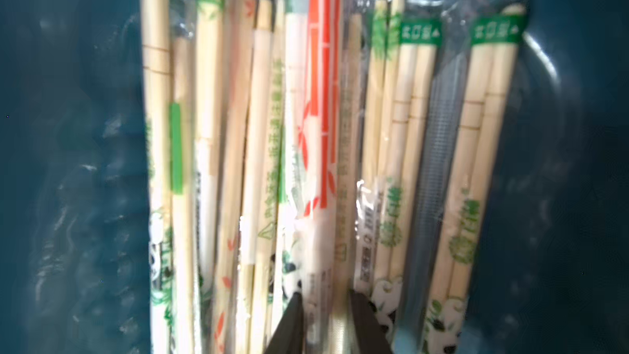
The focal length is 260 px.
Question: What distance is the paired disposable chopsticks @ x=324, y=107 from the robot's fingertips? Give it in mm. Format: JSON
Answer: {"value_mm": 68}

